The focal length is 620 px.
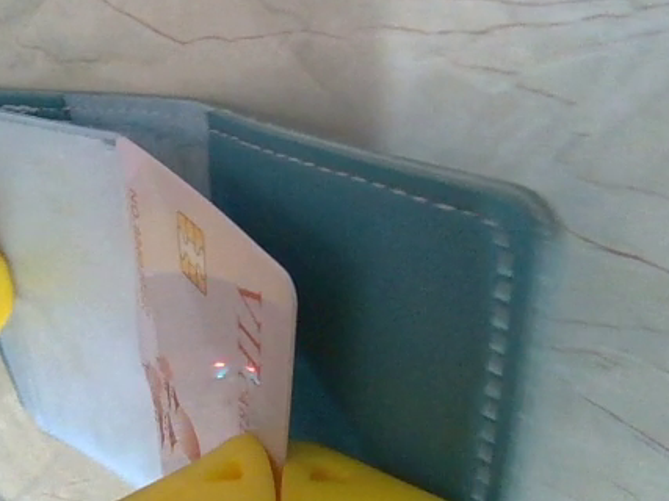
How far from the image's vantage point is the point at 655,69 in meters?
0.071

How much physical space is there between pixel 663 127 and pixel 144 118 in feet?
0.261

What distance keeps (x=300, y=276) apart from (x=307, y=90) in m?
0.029

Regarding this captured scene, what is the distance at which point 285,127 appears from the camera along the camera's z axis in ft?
0.321

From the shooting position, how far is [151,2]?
3.91 inches

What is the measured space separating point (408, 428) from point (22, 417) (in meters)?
0.160

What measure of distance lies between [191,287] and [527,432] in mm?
59

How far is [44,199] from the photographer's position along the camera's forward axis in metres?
0.122

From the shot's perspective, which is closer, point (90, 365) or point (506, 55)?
point (506, 55)

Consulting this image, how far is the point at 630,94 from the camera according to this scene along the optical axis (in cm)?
7.4

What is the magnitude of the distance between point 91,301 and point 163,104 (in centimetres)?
4.9

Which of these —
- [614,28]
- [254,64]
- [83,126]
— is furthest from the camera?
[83,126]

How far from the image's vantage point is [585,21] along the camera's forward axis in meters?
0.072

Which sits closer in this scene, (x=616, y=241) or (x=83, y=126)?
(x=616, y=241)

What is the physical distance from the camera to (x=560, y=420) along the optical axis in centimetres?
9.8

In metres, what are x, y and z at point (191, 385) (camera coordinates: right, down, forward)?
(-0.026, 0.024, 0.109)

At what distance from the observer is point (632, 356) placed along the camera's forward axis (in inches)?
3.46

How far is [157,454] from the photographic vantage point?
137mm

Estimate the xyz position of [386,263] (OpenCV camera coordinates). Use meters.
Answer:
(0.007, 0.002, 0.090)

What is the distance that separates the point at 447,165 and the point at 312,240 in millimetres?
23

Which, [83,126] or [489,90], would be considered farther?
[83,126]

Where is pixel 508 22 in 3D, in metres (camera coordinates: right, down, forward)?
(0.021, -0.027, 0.076)

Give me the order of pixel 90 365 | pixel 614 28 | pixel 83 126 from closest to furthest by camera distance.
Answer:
pixel 614 28 < pixel 83 126 < pixel 90 365
